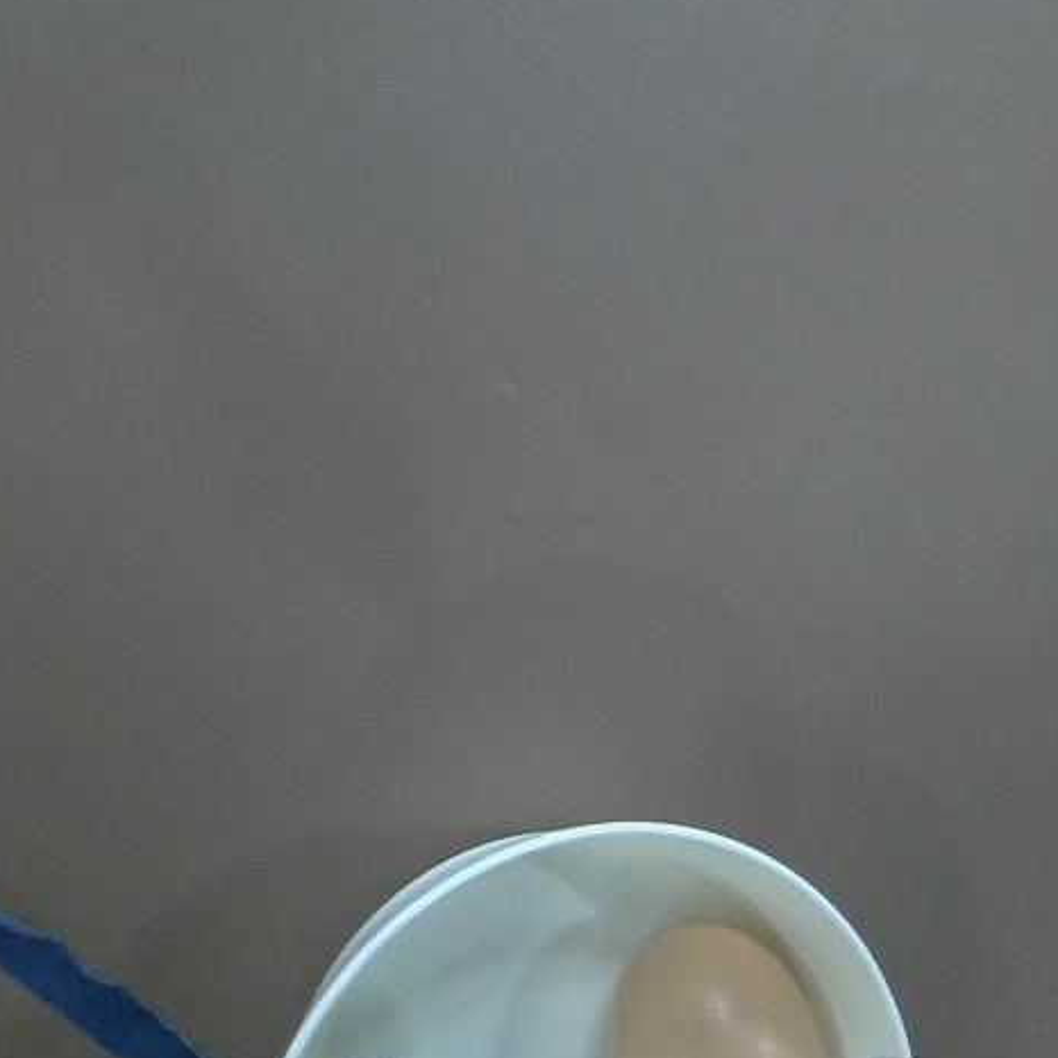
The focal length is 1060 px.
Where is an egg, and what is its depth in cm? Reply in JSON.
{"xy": [707, 1004], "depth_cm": 20.7}
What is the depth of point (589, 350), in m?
0.23
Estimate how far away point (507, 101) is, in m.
0.23
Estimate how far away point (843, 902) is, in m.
0.25
